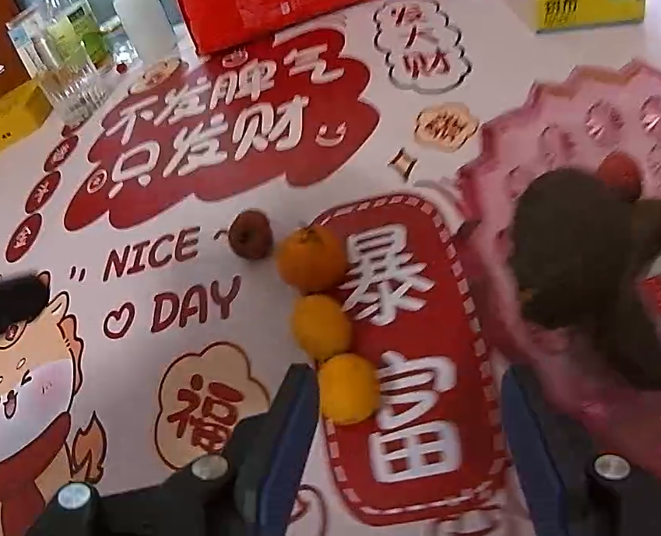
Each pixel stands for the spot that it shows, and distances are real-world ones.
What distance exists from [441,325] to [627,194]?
0.438 ft

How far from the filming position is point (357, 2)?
1.727ft

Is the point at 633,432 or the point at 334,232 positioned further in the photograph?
the point at 334,232

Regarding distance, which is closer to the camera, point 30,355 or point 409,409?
point 409,409

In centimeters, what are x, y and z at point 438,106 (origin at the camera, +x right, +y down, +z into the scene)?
(8.6, -13.2, 36.6)

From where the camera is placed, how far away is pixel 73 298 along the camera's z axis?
0.356 meters

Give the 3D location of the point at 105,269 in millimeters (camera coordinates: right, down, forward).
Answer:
(-187, 3, 363)

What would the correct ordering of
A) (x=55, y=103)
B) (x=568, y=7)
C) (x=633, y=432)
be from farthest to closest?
(x=55, y=103) > (x=568, y=7) > (x=633, y=432)

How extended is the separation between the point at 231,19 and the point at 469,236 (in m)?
0.443

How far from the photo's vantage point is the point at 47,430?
29.0 cm

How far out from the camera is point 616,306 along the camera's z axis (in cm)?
19.1

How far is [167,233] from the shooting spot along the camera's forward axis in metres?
0.365

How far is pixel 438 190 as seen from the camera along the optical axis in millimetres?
315

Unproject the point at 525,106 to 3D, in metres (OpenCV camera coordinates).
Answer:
(0.110, -0.093, 0.246)

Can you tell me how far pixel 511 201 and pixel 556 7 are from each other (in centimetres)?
28.6

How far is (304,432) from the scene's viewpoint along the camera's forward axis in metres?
0.099

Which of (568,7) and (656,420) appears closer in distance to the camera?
(656,420)

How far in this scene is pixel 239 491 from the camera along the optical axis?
0.076 metres

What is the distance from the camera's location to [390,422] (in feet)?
0.771

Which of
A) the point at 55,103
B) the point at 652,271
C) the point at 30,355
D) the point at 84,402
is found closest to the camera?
the point at 652,271

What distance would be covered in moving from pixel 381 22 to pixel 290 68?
118mm

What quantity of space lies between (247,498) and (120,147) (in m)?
0.482

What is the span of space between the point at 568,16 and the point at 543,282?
1.192ft
